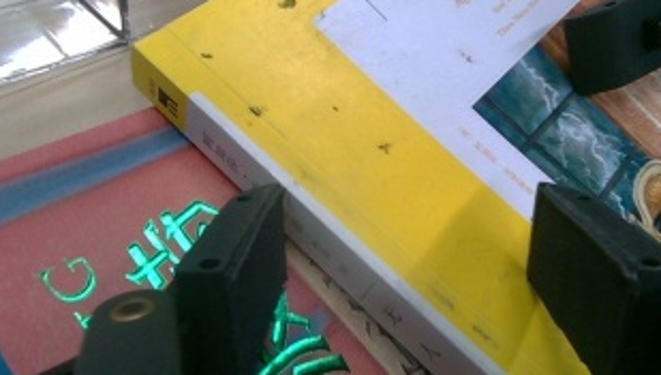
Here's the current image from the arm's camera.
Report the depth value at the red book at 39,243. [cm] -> 9.8 centimetres
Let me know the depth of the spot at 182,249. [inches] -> 4.2 inches
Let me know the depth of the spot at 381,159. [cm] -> 9.9 centimetres
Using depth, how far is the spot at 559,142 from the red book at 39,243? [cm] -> 13.1 centimetres
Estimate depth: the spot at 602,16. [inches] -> 4.6 inches
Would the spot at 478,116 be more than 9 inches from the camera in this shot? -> no
